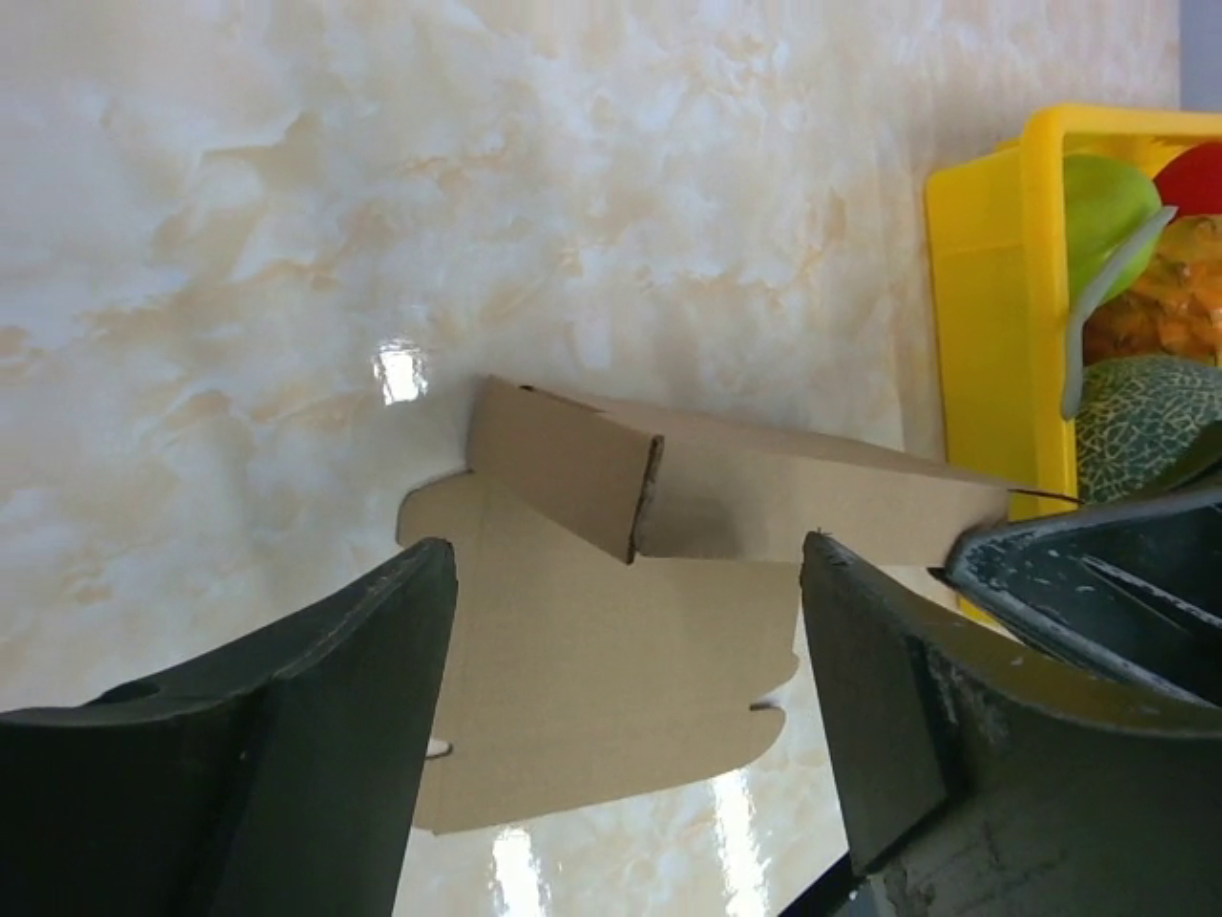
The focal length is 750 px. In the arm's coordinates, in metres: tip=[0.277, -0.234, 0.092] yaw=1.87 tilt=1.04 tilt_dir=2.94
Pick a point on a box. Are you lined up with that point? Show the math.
Box: at (625, 535)
Where the gripper would land if it went straight down: (625, 555)
Offset right in the picture ≈ -0.002 m
Offset up in the picture ≈ 0.004 m
Picture right, in the arm's axes = (cos(yaw), sin(yaw)) = (cos(1.87), sin(1.87)) = (-0.295, 0.956)
Picture up, in the arm's axes = (-sin(yaw), cos(yaw)) = (-0.956, -0.295)
Move = offset right × picture right + offset up × picture up = -0.002 × (-0.295, 0.956) + 0.004 × (-0.956, -0.295) = (-0.003, -0.003) m
Target = tip + move = (0.277, -0.234) + (-0.003, -0.003) = (0.274, -0.237) m
Distance to move = √((-0.003)² + (-0.003)²) = 0.004 m
Lined up (within 0.02 m)? 0.004 < 0.02, so yes
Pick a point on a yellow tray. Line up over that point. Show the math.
Yellow tray: at (995, 209)
Where the gripper would land if it went straight down: (625, 555)
Offset right in the picture ≈ 0.225 m
Offset up in the picture ≈ 0.122 m
Picture right, in the arm's axes = (cos(yaw), sin(yaw)) = (cos(1.87), sin(1.87)) = (-0.295, 0.956)
Picture up, in the arm's axes = (-sin(yaw), cos(yaw)) = (-0.956, -0.295)
Move = offset right × picture right + offset up × picture up = 0.225 × (-0.295, 0.956) + 0.122 × (-0.956, -0.295) = (-0.183, 0.179) m
Target = tip + move = (0.277, -0.234) + (-0.183, 0.179) = (0.094, -0.055) m
Distance to move = √((-0.183)² + 0.179²) = 0.256 m
Lined up before moving (within 0.02 m)? 0.256 ≥ 0.02, so no
